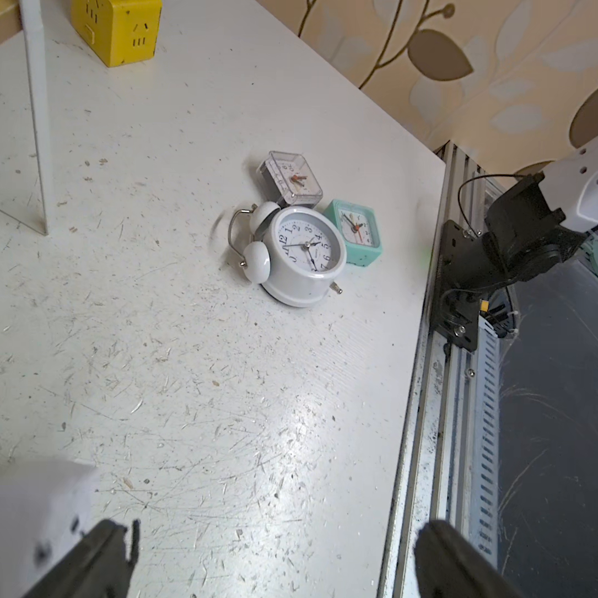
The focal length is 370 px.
vertical offset, wrist-cam image, gripper line to the mint clock
In millimetres, please. No need to be exact.
Answer:
6 millimeters up
The mint clock - right of the hand or not?
[A] No [B] Yes
Answer:
B
How far off is the mint clock from whoever took this picture?
[A] 123 millimeters [B] 67 millimeters [C] 424 millimeters [D] 229 millimeters
Answer:
C
